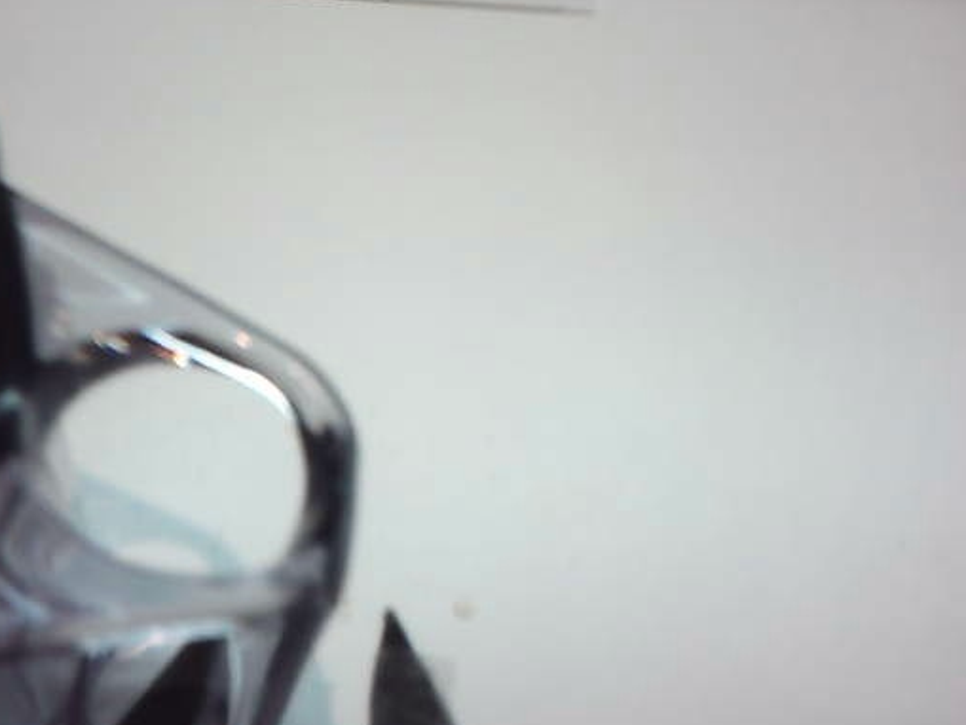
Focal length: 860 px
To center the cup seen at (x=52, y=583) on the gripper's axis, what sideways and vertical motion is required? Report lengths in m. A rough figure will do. 0.06m to the left, 0.05m down.
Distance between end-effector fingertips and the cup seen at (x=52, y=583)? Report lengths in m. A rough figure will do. 0.09m.
